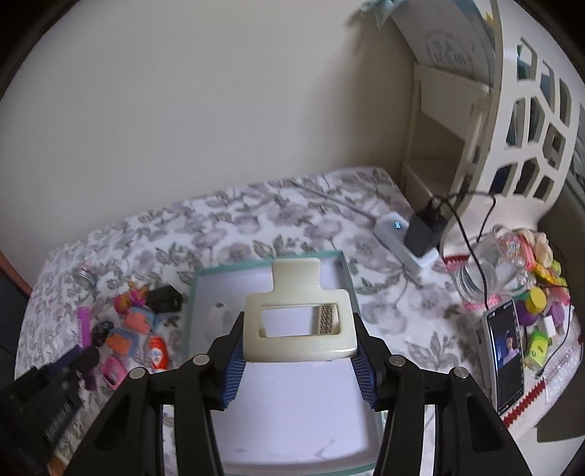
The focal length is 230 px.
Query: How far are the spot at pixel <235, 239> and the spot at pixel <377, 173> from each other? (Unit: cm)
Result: Roughly 35.5 cm in a straight line.
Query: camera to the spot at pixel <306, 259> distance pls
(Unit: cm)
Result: Close to 10.4 cm.
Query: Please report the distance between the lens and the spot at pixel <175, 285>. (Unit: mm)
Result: About 351 mm.
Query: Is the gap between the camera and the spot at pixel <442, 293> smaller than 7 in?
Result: nope
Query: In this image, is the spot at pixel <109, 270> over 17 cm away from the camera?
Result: yep
